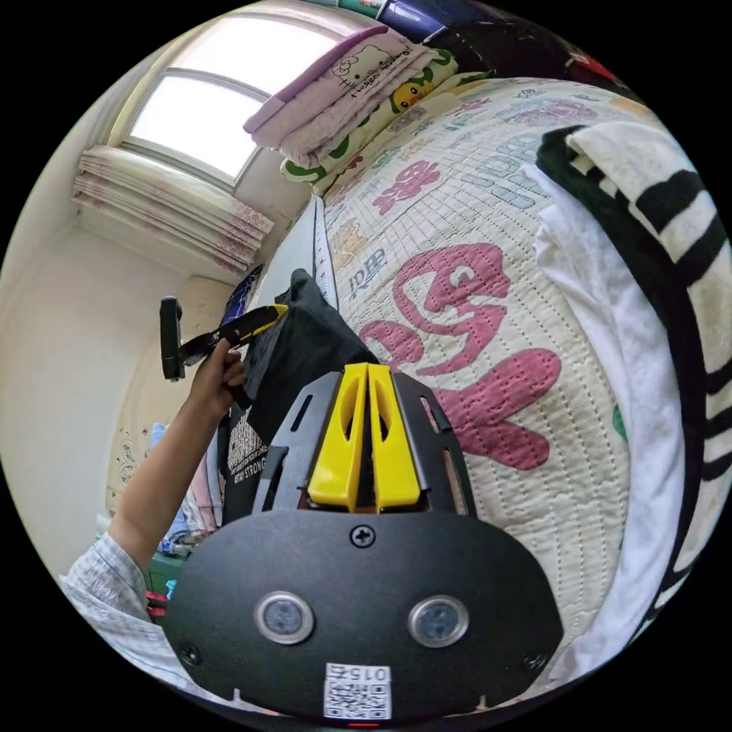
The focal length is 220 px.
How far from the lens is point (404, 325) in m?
0.238

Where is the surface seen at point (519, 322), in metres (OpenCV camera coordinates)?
(0.122, -0.038, 0.140)

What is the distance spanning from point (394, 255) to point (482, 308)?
17.6cm

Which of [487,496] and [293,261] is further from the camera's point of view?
[293,261]

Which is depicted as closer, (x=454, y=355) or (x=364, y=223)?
(x=454, y=355)

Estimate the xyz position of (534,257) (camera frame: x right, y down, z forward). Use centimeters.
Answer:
(15.1, -10.0, 13.7)

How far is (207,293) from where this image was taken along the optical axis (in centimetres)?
192.3

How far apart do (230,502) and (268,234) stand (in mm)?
2138

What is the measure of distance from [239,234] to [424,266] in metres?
2.123

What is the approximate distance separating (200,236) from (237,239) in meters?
0.409

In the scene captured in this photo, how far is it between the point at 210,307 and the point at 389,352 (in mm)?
2403

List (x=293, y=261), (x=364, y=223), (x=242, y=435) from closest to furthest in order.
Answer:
1. (x=364, y=223)
2. (x=242, y=435)
3. (x=293, y=261)

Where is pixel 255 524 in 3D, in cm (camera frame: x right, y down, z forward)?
(-2.9, 4.1, 4.5)

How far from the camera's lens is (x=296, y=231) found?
107.2 centimetres

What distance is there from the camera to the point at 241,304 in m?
1.643

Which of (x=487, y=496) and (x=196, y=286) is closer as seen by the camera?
(x=487, y=496)

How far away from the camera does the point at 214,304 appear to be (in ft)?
6.312

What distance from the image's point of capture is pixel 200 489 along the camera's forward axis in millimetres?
593

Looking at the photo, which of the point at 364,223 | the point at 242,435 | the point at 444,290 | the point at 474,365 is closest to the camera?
the point at 474,365

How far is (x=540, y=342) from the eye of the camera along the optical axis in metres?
0.123

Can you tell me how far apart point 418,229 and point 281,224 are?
6.804ft

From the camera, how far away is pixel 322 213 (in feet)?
2.510

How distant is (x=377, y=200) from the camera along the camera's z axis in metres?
0.402
